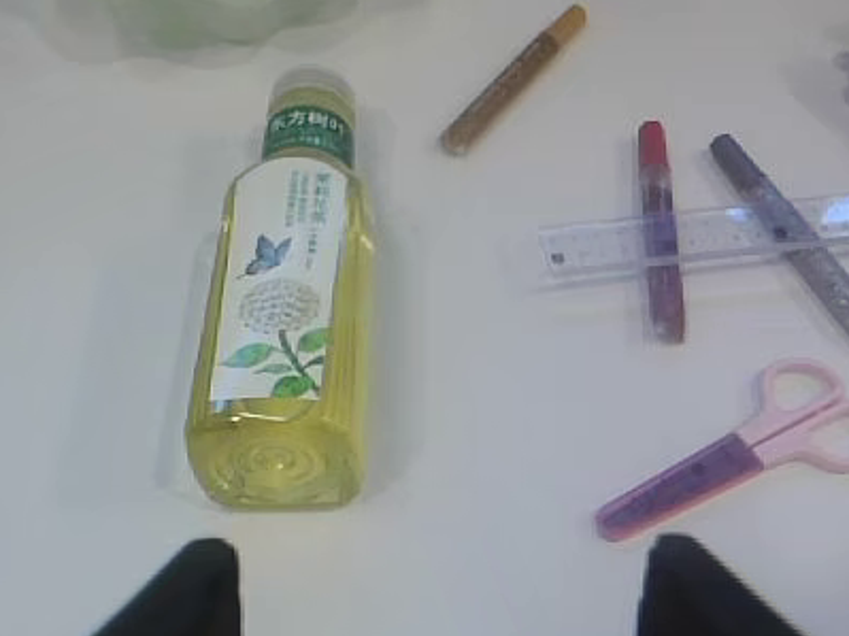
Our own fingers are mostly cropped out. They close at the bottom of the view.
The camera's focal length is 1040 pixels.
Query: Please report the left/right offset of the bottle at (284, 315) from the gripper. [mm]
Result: 52 mm left
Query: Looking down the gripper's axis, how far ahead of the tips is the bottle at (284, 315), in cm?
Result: 24.5 cm
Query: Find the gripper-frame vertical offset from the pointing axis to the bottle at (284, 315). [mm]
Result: 54 mm down
